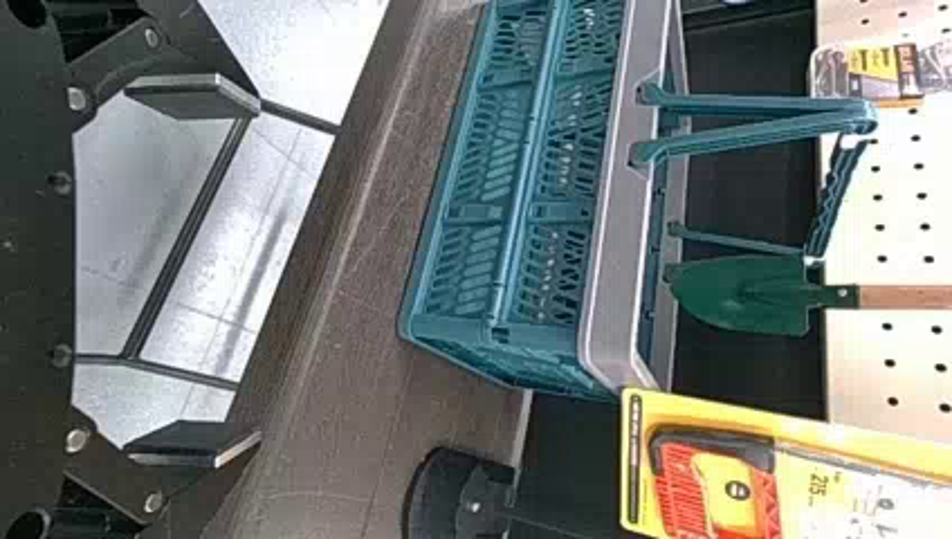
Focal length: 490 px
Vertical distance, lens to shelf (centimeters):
21
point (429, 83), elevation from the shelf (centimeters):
0
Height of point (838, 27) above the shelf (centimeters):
28
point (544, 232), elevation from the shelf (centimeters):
9
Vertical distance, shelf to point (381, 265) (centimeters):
0
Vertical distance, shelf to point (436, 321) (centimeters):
3
